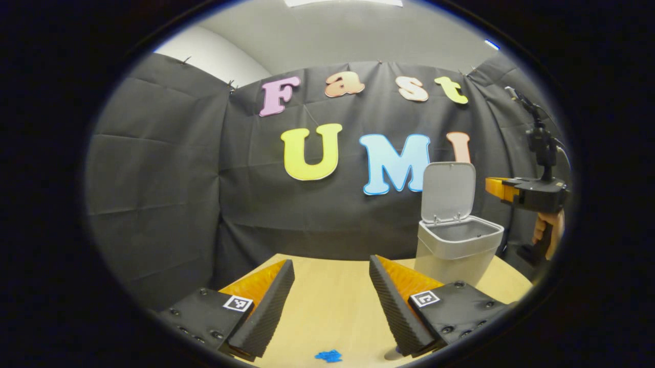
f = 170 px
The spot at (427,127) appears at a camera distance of 29.7 inches.
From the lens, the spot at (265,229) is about 35.4 inches away.
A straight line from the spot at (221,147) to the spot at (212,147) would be 2.9 inches long.
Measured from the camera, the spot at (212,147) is 36.4 inches away.
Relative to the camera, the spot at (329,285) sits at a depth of 22.3 inches.
